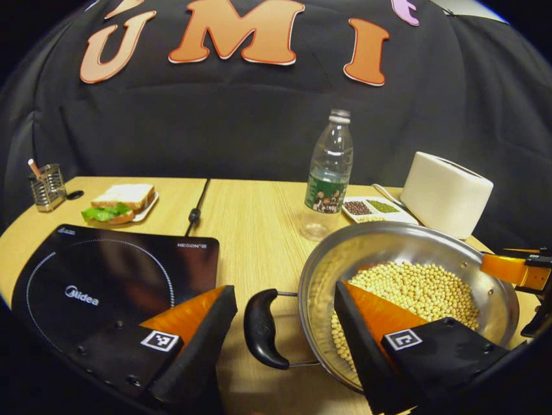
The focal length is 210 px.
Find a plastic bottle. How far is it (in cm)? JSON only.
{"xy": [331, 165], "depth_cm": 22.3}
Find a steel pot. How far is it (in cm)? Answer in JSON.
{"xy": [380, 241], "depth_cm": 26.6}
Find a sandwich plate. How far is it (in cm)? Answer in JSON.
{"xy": [142, 214], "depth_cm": 33.0}
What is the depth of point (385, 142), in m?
0.66
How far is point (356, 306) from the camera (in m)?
0.11
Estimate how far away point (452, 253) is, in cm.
23.8
